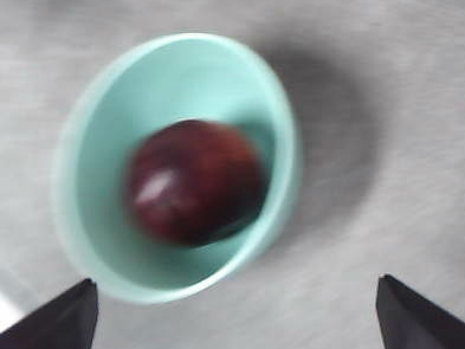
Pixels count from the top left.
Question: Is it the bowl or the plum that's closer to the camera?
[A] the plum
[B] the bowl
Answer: A

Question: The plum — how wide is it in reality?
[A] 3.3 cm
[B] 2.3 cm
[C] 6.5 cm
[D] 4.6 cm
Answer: C

